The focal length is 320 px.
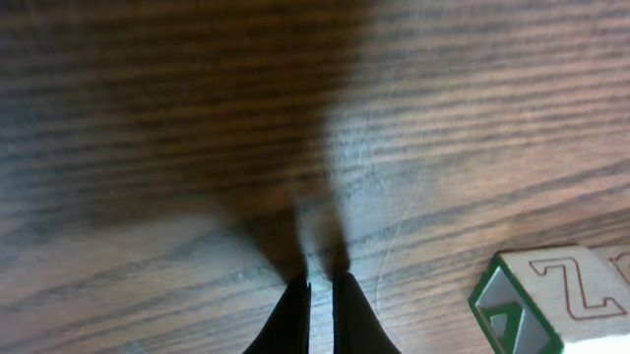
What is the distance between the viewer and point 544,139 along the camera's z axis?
0.07 meters

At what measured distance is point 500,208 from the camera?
0.09 meters

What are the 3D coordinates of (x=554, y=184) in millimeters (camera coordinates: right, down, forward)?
(63, 2, 84)

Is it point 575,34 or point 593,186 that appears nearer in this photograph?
point 575,34

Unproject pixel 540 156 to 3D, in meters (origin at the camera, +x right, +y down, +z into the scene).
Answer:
(0.055, -0.005, 0.077)

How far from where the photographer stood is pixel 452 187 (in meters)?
0.08

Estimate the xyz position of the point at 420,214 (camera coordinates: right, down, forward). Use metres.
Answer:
(0.027, 0.010, 0.084)

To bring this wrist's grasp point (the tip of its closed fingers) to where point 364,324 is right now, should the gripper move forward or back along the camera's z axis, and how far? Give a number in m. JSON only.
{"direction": "back", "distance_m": 0.031}

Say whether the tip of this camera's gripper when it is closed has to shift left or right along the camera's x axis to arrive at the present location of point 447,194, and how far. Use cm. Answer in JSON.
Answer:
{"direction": "right", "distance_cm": 3.4}

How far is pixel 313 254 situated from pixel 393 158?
0.04 meters

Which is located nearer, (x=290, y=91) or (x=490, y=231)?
(x=290, y=91)

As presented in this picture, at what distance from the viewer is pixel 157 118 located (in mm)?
58

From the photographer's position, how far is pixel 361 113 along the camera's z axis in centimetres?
6.3

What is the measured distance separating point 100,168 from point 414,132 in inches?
2.53

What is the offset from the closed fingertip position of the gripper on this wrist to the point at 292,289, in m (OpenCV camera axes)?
(-0.005, -0.006, -0.015)

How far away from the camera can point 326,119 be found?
6.3 cm

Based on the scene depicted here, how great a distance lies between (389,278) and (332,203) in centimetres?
4.0

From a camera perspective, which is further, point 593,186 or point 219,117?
point 593,186

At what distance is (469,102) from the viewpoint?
0.07 metres

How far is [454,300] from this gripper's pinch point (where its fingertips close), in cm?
5.5

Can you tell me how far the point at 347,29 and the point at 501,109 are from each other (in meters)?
0.04

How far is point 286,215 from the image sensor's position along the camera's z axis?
7.8cm

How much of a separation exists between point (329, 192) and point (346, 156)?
10 millimetres

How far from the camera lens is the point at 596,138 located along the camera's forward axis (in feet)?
0.25
